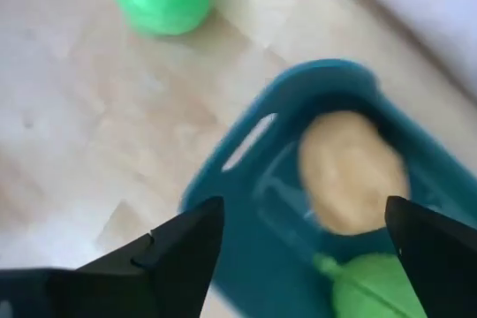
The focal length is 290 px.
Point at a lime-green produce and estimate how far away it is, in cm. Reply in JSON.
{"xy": [158, 17], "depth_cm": 13.4}
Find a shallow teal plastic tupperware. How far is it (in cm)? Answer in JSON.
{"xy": [268, 281], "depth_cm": 14.2}
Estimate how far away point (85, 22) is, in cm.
19.0
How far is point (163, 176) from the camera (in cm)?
19.2
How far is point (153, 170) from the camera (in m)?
0.193
